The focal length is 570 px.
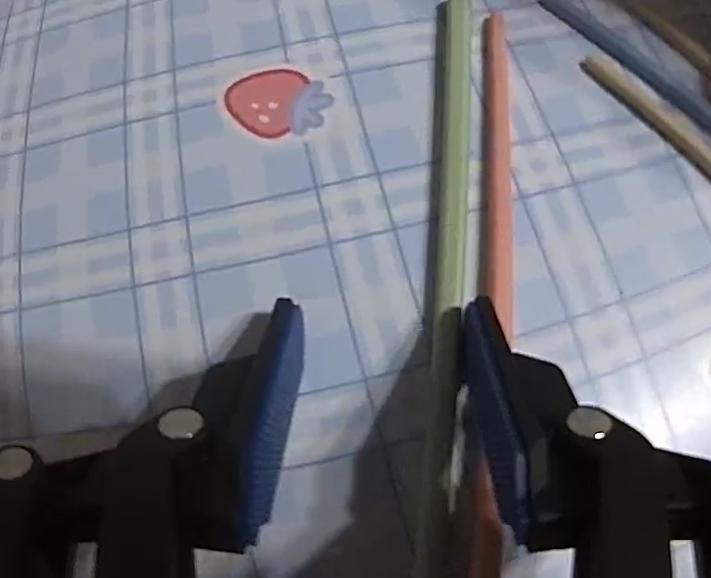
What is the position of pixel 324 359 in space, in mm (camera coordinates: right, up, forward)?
(-7, -16, 133)

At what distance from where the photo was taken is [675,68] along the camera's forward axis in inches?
6.21

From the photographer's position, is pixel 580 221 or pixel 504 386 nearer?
pixel 504 386

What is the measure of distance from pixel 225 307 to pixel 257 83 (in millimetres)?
67

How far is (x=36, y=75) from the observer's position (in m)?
0.16

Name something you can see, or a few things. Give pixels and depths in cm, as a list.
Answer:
- blue plaid tablecloth (60,186): 14.7 cm
- green chopstick (453,158): 14.7 cm
- pink chopstick (497,158): 14.8 cm

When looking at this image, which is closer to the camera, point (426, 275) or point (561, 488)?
point (561, 488)

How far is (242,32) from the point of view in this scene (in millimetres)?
163

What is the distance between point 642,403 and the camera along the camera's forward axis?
12.7 cm

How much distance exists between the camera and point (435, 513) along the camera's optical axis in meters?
0.12

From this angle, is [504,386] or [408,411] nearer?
[504,386]

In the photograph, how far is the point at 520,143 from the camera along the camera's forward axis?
0.490ft

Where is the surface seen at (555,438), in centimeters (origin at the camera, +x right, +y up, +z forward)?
(2.8, -2.3, 7.8)

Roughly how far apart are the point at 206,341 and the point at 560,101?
11.8cm

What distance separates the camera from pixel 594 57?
0.16 meters

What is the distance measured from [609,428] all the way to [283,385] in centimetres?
5.3

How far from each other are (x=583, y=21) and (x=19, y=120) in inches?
7.34

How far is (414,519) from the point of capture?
0.398 feet
